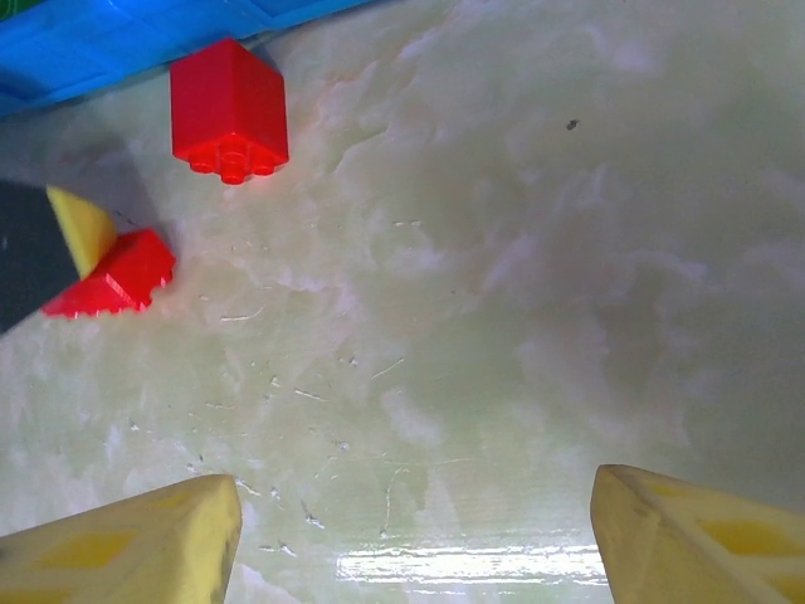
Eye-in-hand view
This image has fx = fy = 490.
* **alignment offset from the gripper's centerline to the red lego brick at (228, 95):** Left by 66 millimetres / up by 67 millimetres.
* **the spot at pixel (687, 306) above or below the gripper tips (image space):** Above.
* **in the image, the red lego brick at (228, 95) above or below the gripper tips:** Above.
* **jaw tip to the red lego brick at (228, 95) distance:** 155 millimetres.
